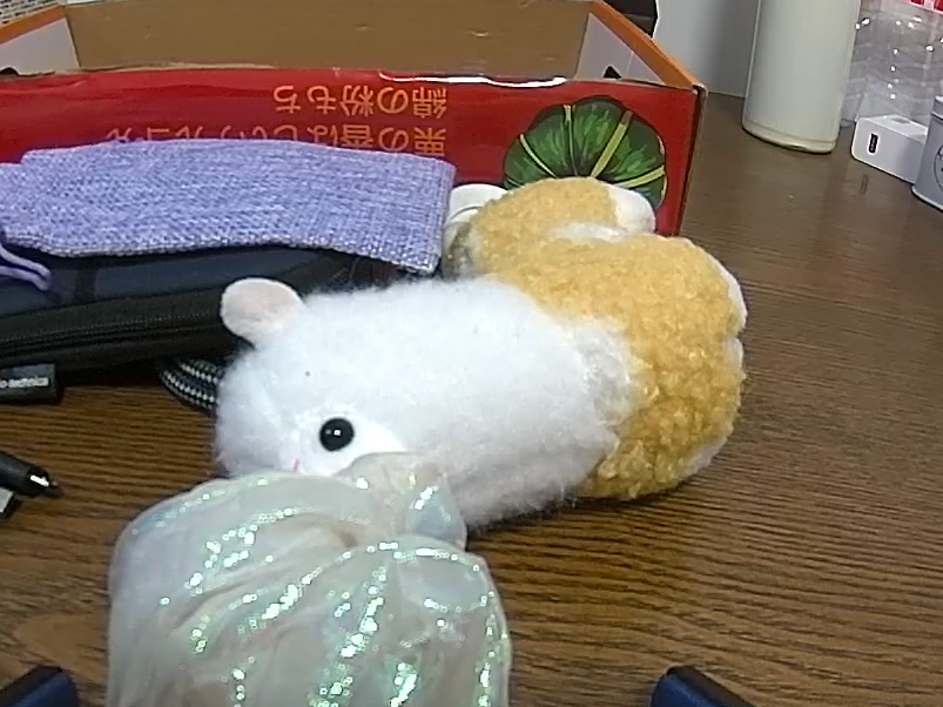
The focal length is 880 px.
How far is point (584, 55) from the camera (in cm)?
44.2
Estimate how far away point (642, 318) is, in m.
0.176
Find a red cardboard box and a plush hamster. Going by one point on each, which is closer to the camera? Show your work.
Red cardboard box: pixel (519, 88), depth: about 27.3 cm
Plush hamster: pixel (578, 359), depth: about 17.4 cm
Depths: 17.4 < 27.3
Closer to the camera: plush hamster
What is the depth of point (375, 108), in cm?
28.0
